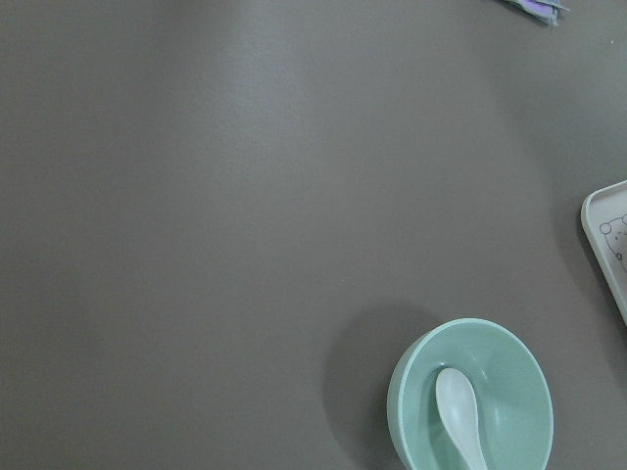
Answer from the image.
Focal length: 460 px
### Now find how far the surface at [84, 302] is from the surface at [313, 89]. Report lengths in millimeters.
It comes to 260 mm.

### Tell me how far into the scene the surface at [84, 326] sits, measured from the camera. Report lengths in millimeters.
Approximately 306 mm.

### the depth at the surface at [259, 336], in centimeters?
Its depth is about 34 cm.

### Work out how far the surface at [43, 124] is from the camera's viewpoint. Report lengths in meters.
About 0.33 m.

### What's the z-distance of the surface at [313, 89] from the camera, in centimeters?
The surface at [313, 89] sits about 42 cm away.

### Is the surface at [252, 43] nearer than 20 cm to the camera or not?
no

